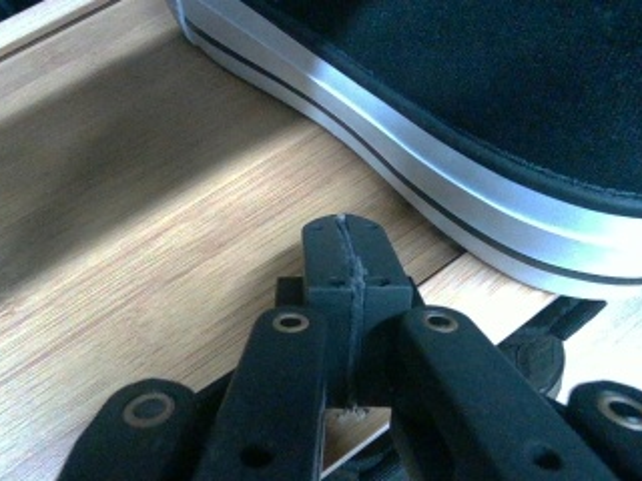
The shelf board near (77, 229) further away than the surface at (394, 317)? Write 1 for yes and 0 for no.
1
